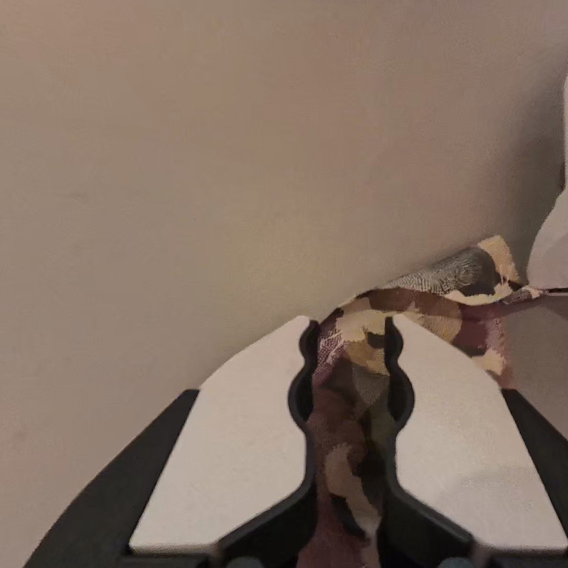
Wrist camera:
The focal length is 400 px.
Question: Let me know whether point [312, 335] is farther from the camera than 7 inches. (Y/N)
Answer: N

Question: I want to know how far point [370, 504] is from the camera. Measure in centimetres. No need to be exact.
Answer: approx. 13 centimetres

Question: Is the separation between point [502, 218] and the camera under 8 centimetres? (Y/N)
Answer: N

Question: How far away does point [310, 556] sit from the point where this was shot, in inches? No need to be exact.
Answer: approx. 5 inches

